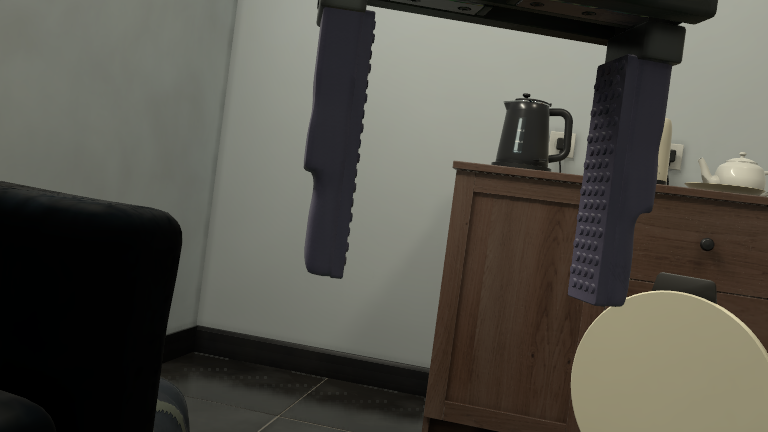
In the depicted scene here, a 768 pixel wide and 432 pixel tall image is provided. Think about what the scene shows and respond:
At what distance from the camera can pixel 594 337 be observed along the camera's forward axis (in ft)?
2.840

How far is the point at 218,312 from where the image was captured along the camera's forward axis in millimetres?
2510

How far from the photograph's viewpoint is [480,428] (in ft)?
6.140

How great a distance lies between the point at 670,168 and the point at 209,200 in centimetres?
163.1

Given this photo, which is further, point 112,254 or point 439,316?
point 439,316

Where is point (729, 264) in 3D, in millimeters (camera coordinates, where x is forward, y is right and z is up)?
(1706, 890, -125)

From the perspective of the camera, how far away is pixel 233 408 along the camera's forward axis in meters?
1.946

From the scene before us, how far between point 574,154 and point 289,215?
103.7cm

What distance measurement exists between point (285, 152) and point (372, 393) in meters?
0.925

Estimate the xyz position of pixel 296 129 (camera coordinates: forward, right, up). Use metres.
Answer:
(2.449, -0.324, 0.320)

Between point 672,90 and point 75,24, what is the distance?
1.797 m

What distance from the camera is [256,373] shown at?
233.8cm

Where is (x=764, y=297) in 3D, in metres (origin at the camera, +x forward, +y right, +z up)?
(1.688, 0.970, -0.208)

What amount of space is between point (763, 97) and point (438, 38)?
107.2 cm

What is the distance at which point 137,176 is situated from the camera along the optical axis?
2026mm

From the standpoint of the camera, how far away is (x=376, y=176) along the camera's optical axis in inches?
93.78

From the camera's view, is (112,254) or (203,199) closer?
(112,254)

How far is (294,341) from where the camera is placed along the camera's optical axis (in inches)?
96.22

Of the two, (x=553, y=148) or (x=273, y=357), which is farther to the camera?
(x=273, y=357)

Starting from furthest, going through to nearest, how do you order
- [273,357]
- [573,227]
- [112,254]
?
[273,357]
[573,227]
[112,254]

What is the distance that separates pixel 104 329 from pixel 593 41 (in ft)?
2.263

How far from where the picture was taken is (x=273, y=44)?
2.471 m

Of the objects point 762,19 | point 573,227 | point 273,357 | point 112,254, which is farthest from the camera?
point 273,357
